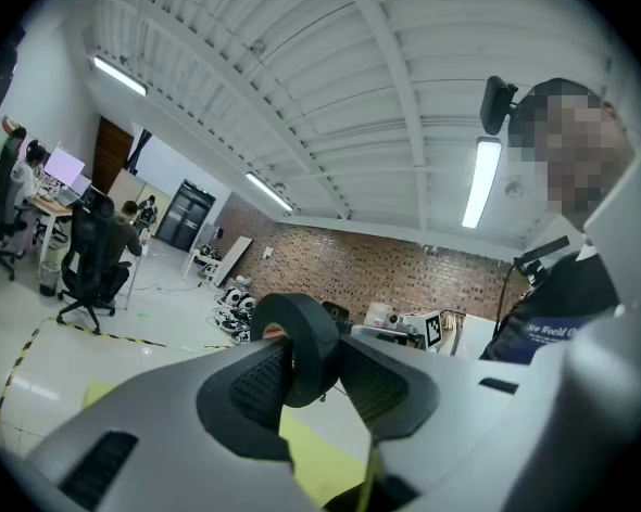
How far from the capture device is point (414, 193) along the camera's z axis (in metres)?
2.116

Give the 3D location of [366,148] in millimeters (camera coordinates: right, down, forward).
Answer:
(566, -1303, 1742)

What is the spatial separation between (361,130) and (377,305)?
7.349 ft

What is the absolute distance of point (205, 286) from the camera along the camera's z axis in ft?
12.137

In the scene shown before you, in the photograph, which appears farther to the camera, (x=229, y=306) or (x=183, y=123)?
(x=229, y=306)

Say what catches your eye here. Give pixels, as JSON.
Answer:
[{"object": "tape", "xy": [308, 344]}]

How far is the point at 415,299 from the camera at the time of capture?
219.7 cm

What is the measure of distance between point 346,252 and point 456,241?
1.897m

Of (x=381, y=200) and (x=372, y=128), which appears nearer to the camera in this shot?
(x=372, y=128)

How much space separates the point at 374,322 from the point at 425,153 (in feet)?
7.195

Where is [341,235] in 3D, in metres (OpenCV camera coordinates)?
(0.433, -0.410, 3.317)

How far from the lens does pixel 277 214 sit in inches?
177.83

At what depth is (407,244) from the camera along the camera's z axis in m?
2.558

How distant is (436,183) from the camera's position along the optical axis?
1.757 m

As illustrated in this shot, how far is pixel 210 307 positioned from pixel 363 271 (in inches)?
115.69

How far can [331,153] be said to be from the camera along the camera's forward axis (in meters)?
2.033

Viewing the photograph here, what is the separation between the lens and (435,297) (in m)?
2.057

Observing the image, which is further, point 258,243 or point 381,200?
point 258,243
